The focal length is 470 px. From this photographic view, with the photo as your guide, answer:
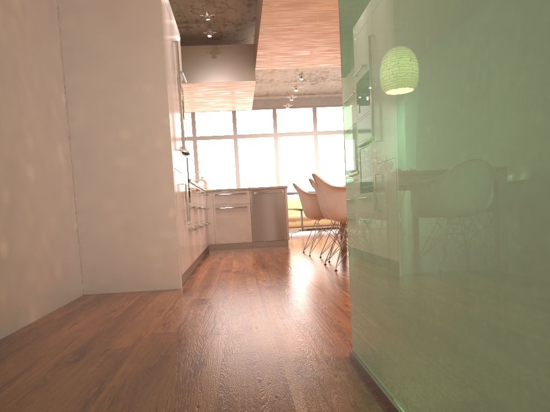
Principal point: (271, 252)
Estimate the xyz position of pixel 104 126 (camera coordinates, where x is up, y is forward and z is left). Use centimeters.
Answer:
(90, 342, 120)

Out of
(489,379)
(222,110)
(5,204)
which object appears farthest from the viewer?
(222,110)

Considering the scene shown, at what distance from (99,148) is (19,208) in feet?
3.33

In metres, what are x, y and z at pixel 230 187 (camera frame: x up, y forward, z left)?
(1.64, 12.04, 1.05)

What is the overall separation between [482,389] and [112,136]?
127 inches

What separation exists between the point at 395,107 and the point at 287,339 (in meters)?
1.17

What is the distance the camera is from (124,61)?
11.1ft

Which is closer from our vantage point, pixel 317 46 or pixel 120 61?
pixel 120 61

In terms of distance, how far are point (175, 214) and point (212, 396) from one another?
2253 millimetres

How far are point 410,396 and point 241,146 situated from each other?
11.3 metres

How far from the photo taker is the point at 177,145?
382cm

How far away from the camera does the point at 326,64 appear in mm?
7457

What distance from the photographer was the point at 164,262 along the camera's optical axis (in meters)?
3.53

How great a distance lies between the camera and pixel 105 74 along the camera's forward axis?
11.1 ft

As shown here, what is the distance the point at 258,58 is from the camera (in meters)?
7.01

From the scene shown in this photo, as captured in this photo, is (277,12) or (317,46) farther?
(317,46)

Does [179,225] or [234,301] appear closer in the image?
[234,301]

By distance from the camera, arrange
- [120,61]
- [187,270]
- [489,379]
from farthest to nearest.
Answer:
[187,270] > [120,61] > [489,379]

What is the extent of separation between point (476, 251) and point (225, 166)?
1152cm

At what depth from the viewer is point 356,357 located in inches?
64.6

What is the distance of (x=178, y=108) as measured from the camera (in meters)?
4.02

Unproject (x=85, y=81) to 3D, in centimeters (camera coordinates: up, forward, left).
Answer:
(122, 338, 133)

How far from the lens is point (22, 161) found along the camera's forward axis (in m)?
2.64
